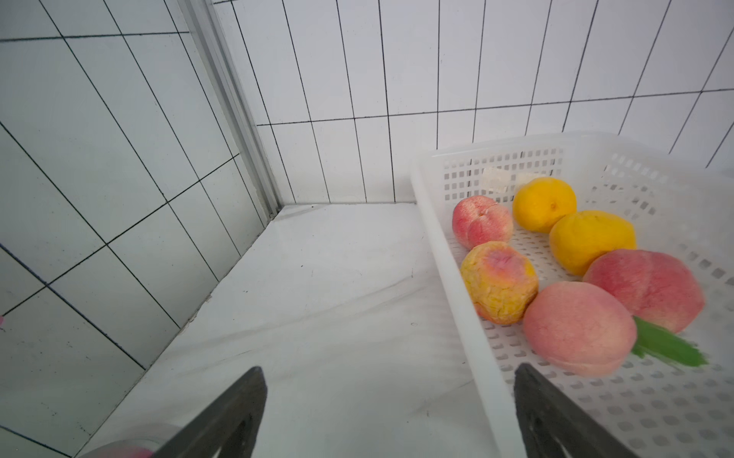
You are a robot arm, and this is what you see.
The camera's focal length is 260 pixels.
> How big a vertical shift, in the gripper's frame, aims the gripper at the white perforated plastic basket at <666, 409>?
10.3 centimeters down.
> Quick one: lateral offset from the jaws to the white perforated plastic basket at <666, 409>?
20.5 centimeters right.
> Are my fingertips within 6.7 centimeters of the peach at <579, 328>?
Nope.
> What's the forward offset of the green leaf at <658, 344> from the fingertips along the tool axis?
Around 5.9 centimeters.
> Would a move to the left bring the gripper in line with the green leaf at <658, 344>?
Nope.
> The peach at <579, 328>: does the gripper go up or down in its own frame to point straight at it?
Down.
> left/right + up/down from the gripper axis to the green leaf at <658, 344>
18.7 centimeters right, then 5.4 centimeters down.
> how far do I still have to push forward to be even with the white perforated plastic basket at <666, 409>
Around 4.7 centimeters.
